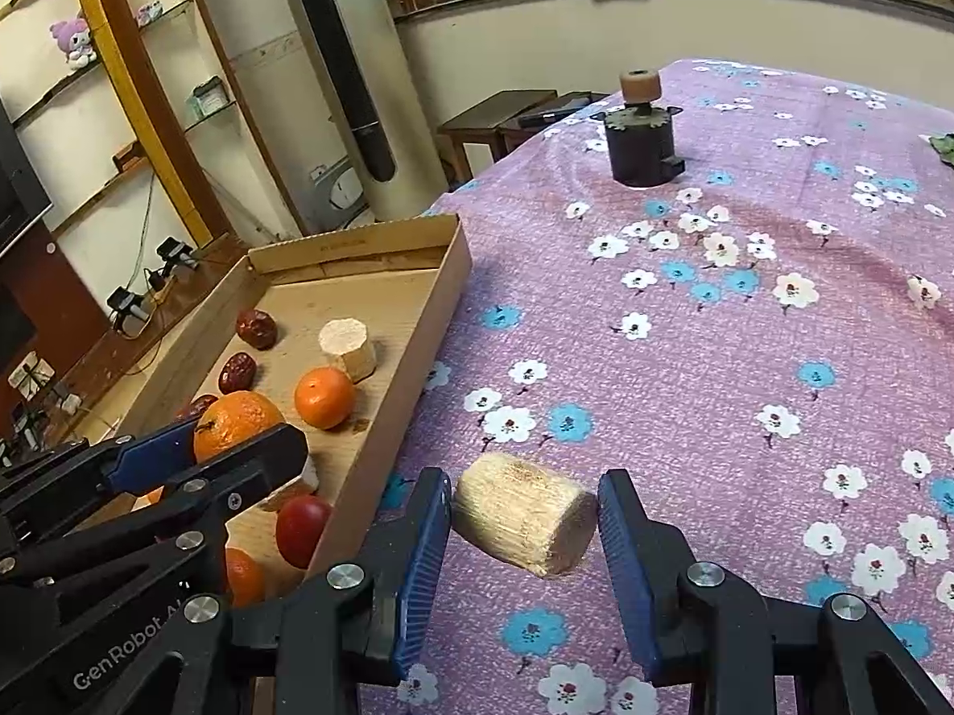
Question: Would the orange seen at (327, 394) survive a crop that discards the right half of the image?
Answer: Yes.

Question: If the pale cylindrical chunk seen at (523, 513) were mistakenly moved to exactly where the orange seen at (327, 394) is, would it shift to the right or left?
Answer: Left.

